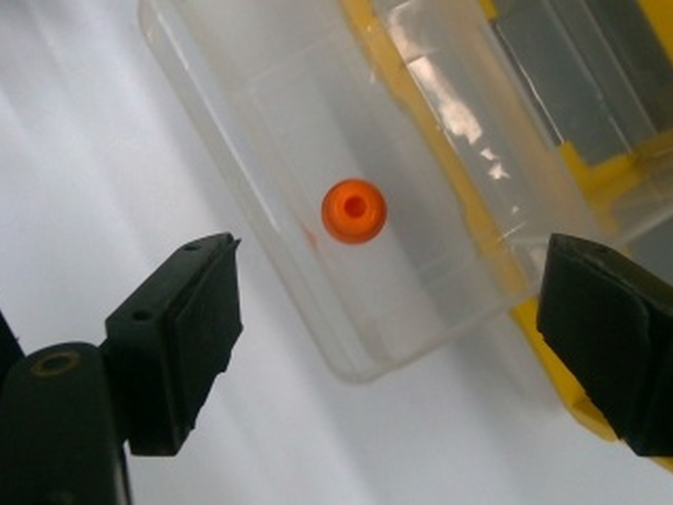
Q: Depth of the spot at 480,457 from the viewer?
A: 306 millimetres
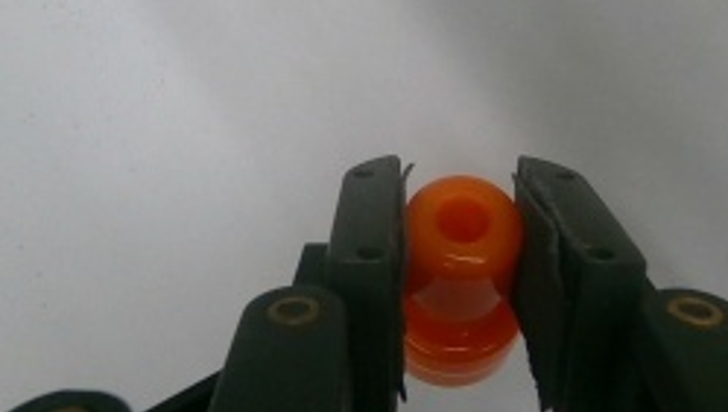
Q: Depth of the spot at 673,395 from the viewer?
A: 61 millimetres
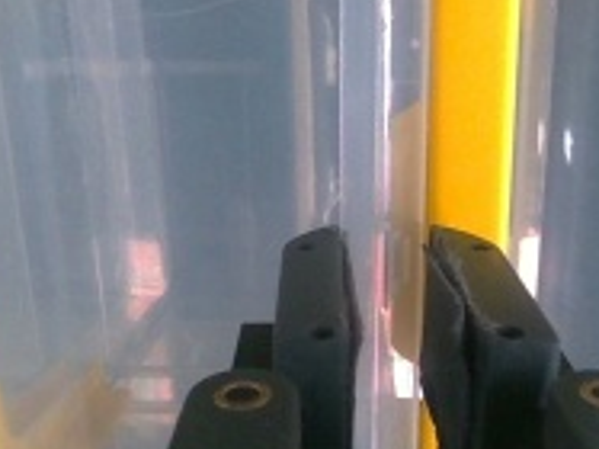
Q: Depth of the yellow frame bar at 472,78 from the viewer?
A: 97 millimetres
